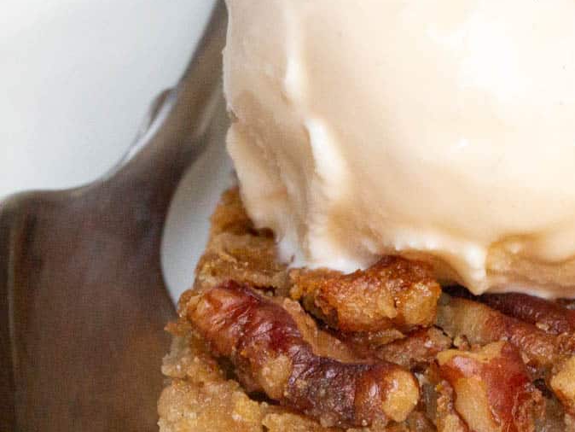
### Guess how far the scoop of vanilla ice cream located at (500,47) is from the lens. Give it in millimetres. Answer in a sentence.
By my estimate, the scoop of vanilla ice cream located at (500,47) is 180 mm from the camera.

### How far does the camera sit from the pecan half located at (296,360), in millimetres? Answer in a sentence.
In camera coordinates, the pecan half located at (296,360) has a depth of 180 mm.

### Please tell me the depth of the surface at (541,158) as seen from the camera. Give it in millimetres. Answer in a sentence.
The camera is separated from the surface at (541,158) by 182 mm.

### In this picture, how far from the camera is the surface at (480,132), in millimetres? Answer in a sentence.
The distance between the lens and the surface at (480,132) is 181 mm.

